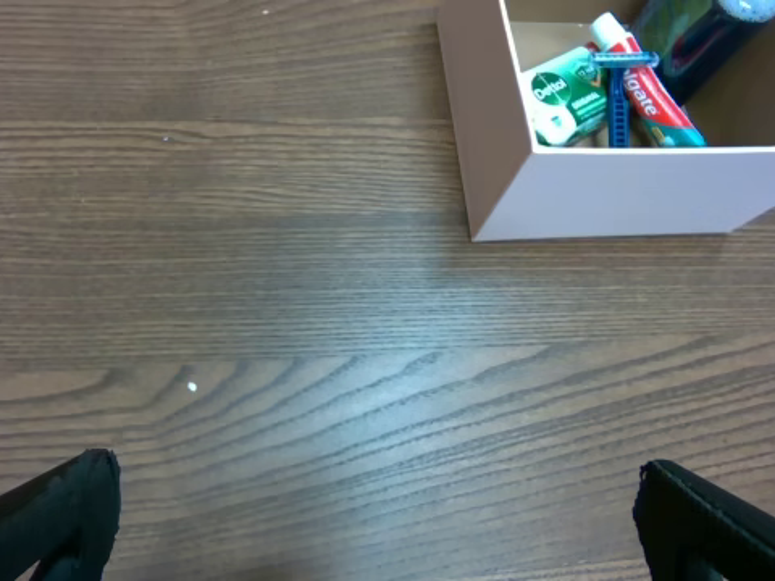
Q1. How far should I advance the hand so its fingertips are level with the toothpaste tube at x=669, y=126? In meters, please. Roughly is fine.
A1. Something like 0.28 meters.

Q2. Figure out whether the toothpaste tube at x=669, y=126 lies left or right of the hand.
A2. Right for the toothpaste tube at x=669, y=126.

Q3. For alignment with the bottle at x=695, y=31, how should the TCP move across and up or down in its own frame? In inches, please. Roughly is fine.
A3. Move 8 inches right and 3 inches up.

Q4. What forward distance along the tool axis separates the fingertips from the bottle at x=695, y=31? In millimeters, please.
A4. Close to 288 millimeters.

